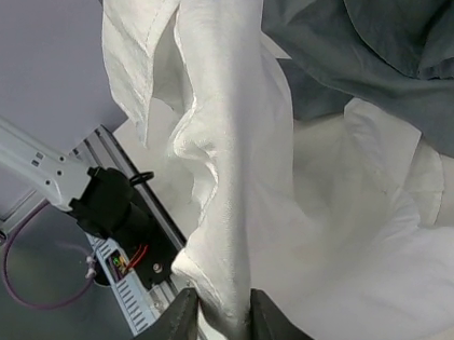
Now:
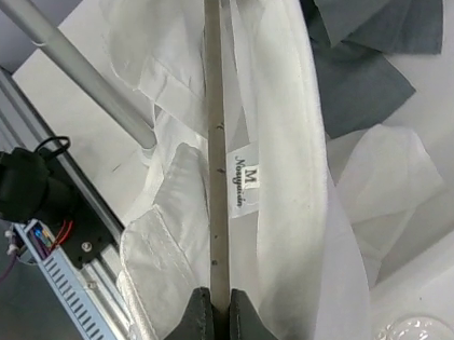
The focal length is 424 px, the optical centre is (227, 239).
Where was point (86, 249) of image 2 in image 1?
[157, 270]
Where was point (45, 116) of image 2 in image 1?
[135, 161]
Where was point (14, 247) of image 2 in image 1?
[92, 271]
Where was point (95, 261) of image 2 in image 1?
[164, 283]
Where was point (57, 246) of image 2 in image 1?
[131, 269]
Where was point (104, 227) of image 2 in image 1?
[175, 250]
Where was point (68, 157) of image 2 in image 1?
[150, 193]
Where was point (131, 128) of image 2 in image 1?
hidden
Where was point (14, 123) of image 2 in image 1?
hidden
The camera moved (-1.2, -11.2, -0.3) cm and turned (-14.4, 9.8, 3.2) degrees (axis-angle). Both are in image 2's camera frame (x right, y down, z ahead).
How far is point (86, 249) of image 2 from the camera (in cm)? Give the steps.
Same point in image 1: (157, 270)
Lens distortion: small
With the camera's turn undone = (157, 270) rotated by (14.4, -9.8, -3.2) degrees = (77, 168)
Disparity in y = 168 − 249 = -81 px
Pixels from centre = 168 − 239 = -71 px
Depth = (focal length × move down − pixels from centre × move ahead) ÷ disparity = (424 × (-11.2) − (-71) × (-0.3)) ÷ (-81) = (-4748.8 − 21.3) ÷ (-81) = -4770.1 ÷ (-81) = 58.9 cm
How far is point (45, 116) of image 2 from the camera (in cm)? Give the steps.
Same point in image 1: (135, 161)
Lens distortion: small
With the camera's turn undone = (135, 161) rotated by (14.4, -9.8, -3.2) degrees = (35, 43)
Disparity in y = 43 − 116 = -73 px
Pixels from centre = 43 − 239 = -196 px
Depth = (focal length × move down − pixels from centre × move ahead) ÷ disparity = (424 × (-11.2) − (-196) × (-0.3)) ÷ (-73) = (-4748.8 − 58.8) ÷ (-73) = -4807.6 ÷ (-73) = 65.9 cm
